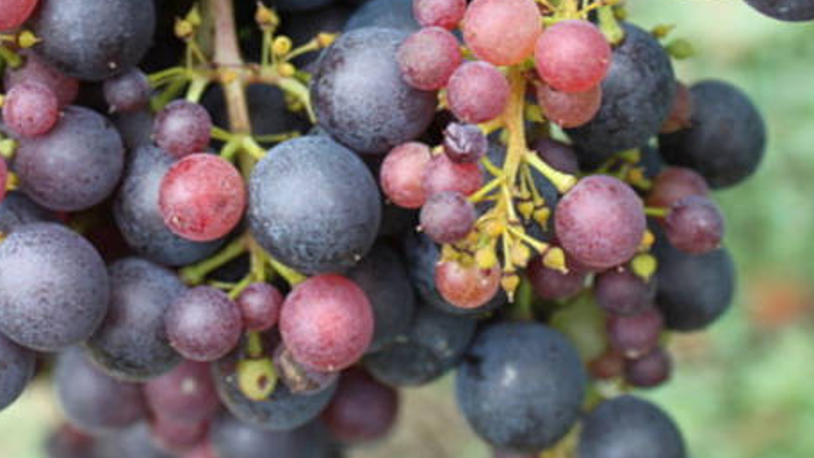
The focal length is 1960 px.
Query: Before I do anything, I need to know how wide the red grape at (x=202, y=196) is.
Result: 0.010m
